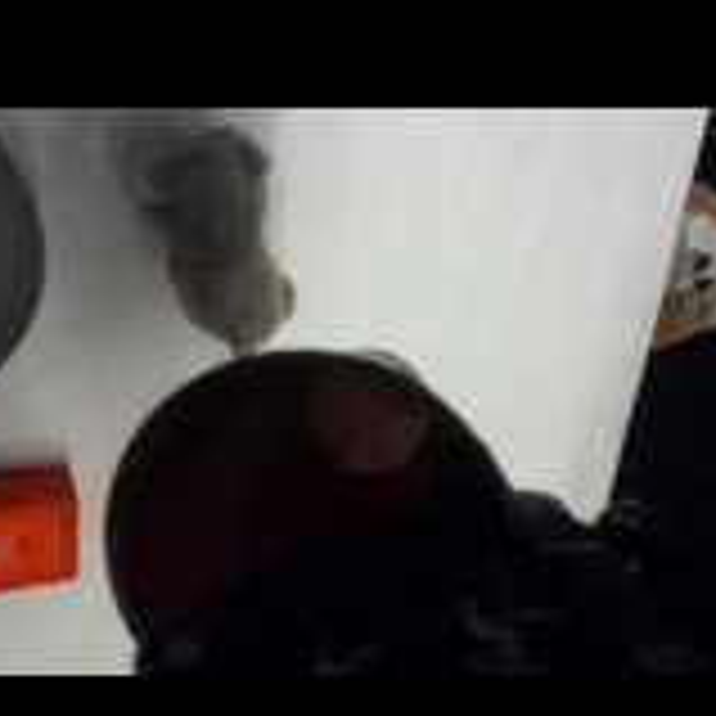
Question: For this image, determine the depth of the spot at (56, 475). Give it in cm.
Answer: Estimated at 35.2 centimetres.

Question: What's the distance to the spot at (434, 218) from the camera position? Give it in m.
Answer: Approximately 0.466 metres.

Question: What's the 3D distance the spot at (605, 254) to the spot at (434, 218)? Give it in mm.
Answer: My estimate is 240 millimetres.

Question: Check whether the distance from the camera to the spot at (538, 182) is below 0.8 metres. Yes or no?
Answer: Yes.

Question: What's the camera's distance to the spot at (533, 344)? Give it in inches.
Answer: Roughly 22.5 inches from the viewpoint.

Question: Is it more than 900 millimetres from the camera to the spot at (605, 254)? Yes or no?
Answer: No.

